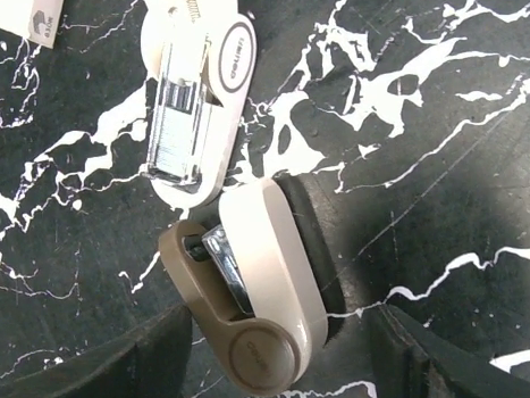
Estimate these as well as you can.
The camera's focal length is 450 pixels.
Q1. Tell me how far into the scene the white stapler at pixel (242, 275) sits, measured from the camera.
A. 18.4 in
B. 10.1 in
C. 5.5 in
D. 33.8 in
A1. C

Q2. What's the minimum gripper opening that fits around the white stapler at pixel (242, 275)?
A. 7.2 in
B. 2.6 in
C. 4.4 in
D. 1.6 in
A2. D

